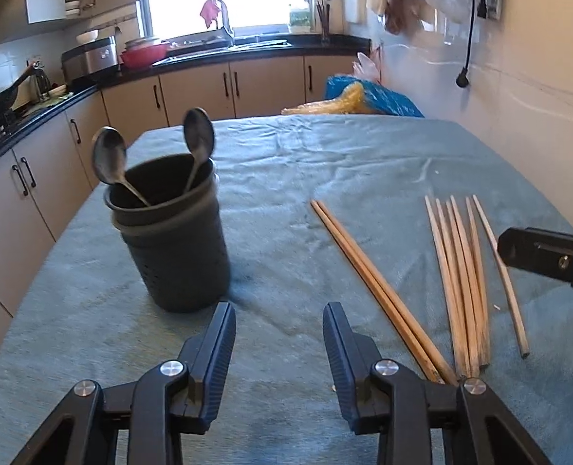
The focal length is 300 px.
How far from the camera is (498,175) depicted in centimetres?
39.1

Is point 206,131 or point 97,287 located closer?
point 206,131

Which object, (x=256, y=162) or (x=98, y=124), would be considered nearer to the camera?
(x=256, y=162)

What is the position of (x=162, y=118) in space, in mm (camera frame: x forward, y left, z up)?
(1420, 657, 611)

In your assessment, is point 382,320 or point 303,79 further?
point 303,79

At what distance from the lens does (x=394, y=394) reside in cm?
6.7

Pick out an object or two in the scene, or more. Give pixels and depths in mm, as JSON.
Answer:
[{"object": "cloth-covered worktop", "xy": [331, 151], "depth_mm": 443}, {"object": "dark holder", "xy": [173, 244], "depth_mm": 179}]

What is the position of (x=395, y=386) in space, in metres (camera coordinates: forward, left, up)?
(0.069, -0.030, -0.042)

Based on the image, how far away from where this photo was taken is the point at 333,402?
0.544ft

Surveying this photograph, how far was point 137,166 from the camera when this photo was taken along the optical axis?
0.685 ft

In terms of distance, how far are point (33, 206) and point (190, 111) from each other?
3.498ft

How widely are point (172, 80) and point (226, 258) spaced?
1.422m

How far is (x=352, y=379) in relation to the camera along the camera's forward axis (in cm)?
7.7

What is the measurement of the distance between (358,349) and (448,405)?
35mm

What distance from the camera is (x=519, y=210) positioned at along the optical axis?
31.8cm

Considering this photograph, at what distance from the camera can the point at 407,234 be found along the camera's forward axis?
0.290m

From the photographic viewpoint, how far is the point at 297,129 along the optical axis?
20.39 inches

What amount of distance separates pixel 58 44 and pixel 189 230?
2302 millimetres
